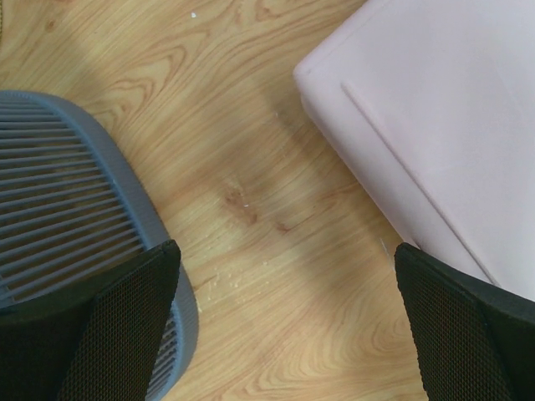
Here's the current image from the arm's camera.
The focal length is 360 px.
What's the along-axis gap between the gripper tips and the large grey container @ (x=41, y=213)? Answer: 0.026 m
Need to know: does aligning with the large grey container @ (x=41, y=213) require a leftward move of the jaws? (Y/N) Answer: Y
